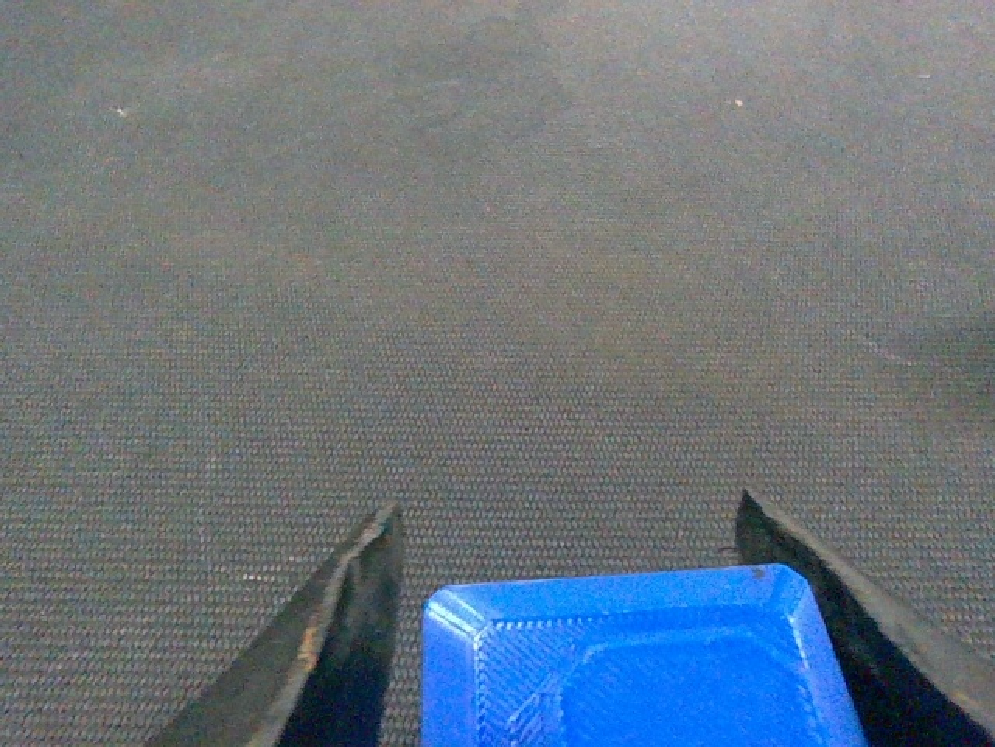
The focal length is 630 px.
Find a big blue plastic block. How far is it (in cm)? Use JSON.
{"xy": [689, 657], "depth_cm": 6.6}
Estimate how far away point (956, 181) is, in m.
0.24
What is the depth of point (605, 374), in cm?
18.0
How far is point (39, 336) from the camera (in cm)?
19.2
